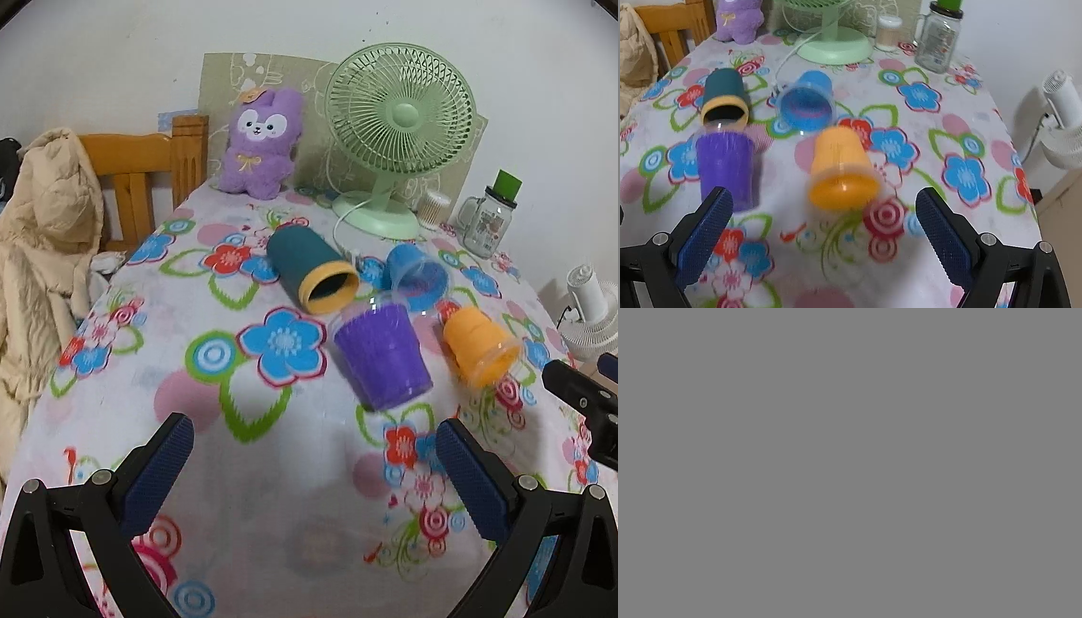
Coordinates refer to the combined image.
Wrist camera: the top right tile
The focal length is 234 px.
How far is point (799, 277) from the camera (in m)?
0.185
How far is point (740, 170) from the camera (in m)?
0.213
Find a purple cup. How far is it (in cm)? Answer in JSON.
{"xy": [726, 169], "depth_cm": 20.7}
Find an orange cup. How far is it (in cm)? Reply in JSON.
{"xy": [841, 169], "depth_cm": 19.5}
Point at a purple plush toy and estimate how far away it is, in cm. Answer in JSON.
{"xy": [738, 4], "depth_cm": 46.6}
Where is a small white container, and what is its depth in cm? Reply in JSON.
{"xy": [887, 31], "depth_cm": 47.7}
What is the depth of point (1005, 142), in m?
0.310
